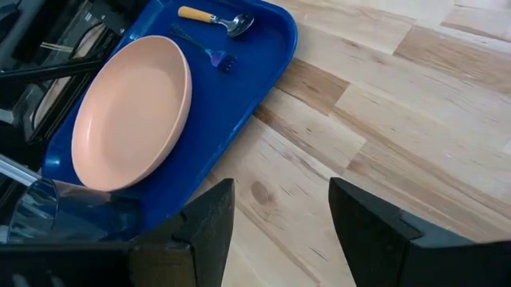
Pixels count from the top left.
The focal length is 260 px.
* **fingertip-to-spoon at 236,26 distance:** 0.33 meters
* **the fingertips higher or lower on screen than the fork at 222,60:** lower
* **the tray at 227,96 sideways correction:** left: 0.06 meters
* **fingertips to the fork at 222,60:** 0.30 meters
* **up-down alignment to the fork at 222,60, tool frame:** up: 0.04 meters
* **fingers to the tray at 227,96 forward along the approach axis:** 0.25 meters
